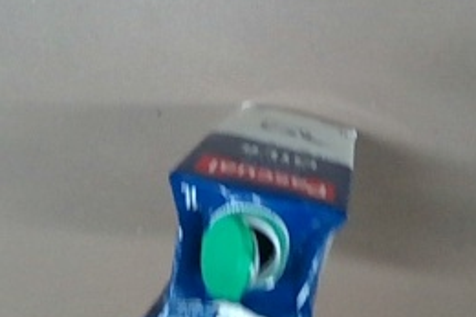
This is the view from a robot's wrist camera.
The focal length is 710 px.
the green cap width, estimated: 0.8 in
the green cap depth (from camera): 10.5 in
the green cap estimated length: 1.3 in
